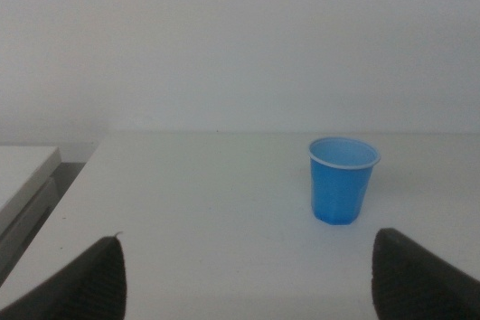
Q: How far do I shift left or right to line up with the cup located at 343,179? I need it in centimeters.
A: Right: 9.9 cm
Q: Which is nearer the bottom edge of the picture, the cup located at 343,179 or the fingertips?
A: The fingertips
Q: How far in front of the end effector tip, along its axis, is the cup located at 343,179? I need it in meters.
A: Approx. 0.258 m
